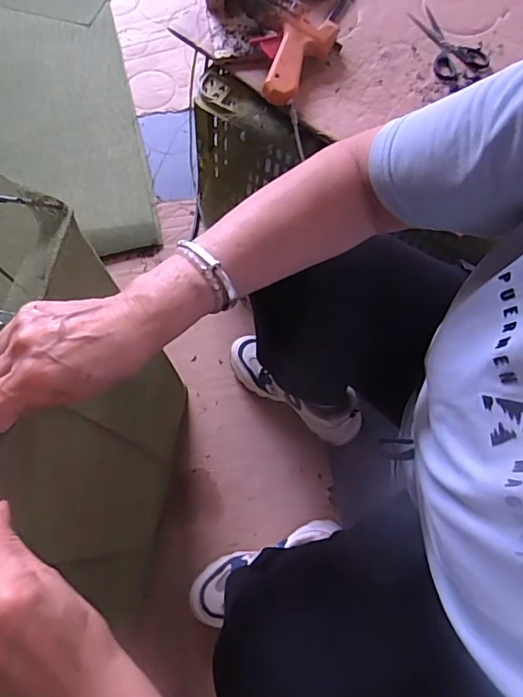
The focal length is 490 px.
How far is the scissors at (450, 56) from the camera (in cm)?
75.0
